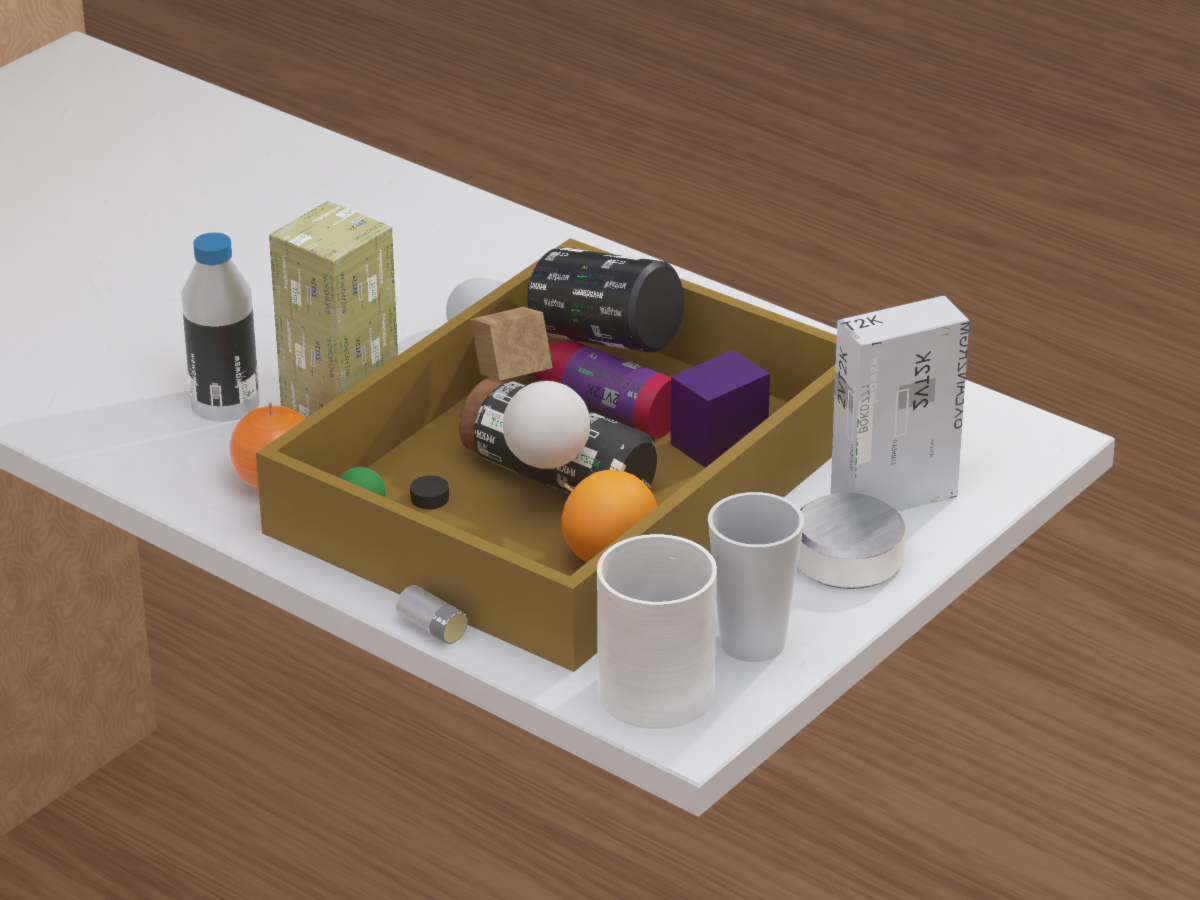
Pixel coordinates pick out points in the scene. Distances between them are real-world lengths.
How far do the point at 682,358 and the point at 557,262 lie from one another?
5.84 inches

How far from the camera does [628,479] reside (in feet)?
8.098

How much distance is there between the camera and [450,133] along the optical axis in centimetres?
495.4

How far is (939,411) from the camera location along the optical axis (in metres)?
2.524

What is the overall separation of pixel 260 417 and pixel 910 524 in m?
0.512

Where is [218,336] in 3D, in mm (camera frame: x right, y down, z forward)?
(-305, -91, 2628)

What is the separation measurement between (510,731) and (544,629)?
1.381 m

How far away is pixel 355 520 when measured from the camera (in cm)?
246.6

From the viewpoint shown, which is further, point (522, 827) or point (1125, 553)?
point (1125, 553)

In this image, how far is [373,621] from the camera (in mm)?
2447

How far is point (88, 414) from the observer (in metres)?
2.684

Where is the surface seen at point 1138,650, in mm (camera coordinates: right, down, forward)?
(634, 236, 3878)

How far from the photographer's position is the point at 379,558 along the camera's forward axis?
2.469 meters

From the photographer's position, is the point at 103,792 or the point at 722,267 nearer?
the point at 103,792

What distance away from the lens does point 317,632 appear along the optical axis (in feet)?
12.850

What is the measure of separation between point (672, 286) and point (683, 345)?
0.320 feet

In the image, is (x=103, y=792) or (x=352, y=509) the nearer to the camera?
(x=352, y=509)
